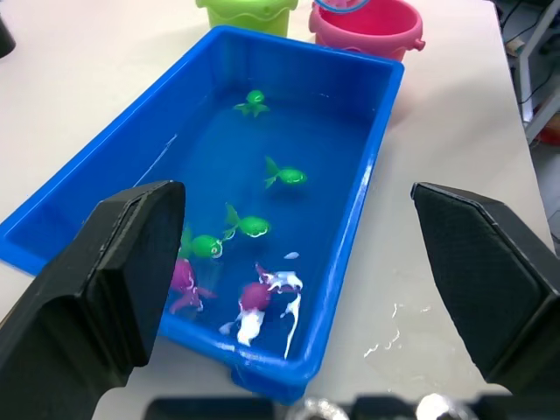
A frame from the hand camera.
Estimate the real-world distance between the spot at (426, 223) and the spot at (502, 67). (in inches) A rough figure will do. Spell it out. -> Twenty inches
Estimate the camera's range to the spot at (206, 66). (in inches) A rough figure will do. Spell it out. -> Thirteen inches
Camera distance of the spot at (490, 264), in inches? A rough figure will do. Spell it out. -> Three inches
